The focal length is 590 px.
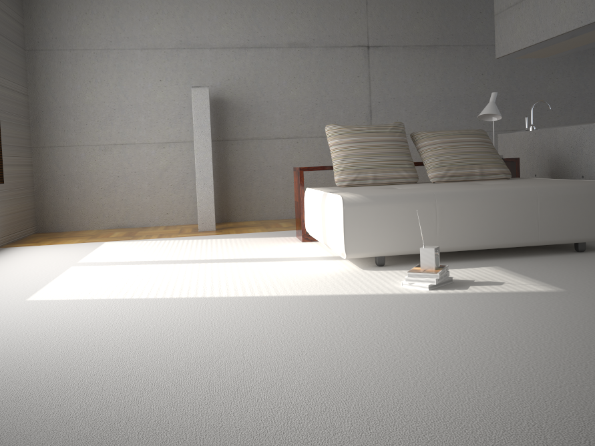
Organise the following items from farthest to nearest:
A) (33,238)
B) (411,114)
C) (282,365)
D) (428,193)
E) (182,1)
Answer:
(411,114) > (182,1) > (33,238) > (428,193) > (282,365)

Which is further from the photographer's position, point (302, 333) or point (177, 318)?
point (177, 318)

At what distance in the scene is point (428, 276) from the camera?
11.2 feet

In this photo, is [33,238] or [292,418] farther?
[33,238]

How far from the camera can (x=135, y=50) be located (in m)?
7.53

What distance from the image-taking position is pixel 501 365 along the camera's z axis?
2.16m

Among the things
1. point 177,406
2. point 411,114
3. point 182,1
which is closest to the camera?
point 177,406

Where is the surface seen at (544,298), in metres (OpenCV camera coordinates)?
(1.29, 0.39, 3.09)

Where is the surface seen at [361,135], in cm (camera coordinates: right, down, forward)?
(60, -83, 550)

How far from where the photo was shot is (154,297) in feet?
11.6

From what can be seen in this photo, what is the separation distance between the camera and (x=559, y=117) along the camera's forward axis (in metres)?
8.47

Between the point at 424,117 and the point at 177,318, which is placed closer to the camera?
the point at 177,318

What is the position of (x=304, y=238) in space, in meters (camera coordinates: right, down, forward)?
(0.07, 0.15, 5.65)

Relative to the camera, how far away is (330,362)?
2282mm

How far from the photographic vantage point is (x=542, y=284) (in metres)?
3.42

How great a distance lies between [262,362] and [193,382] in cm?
29

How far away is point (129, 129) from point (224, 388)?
20.2ft

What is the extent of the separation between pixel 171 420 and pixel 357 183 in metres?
3.74

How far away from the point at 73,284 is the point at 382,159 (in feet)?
9.33

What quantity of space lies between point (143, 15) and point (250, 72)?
1.54 metres

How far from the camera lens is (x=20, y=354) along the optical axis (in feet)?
8.38

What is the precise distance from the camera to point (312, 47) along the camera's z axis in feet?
25.8

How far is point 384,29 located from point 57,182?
479 centimetres
